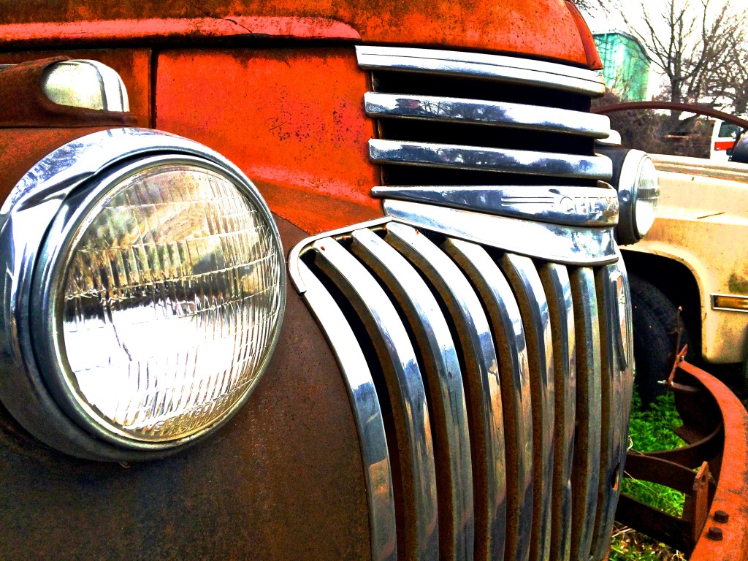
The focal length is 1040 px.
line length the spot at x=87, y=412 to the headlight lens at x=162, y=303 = 8.4 cm
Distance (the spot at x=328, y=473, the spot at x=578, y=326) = 30.4 cm
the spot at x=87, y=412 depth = 65.3 cm
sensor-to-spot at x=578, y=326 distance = 95.7 cm
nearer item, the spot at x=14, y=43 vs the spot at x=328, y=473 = The spot at x=328, y=473
